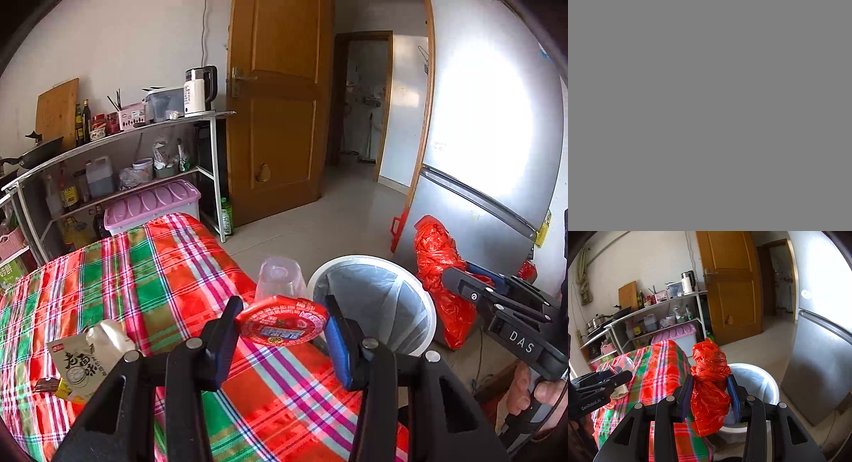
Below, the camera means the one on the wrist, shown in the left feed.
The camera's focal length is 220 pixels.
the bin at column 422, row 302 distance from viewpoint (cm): 34.2
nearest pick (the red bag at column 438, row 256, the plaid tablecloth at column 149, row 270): red bag
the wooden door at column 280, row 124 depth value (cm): 120.3
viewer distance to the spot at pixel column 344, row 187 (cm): 215.3
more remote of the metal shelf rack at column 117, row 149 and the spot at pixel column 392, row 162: spot at pixel column 392, row 162
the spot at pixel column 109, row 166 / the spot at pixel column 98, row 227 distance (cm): 37.0
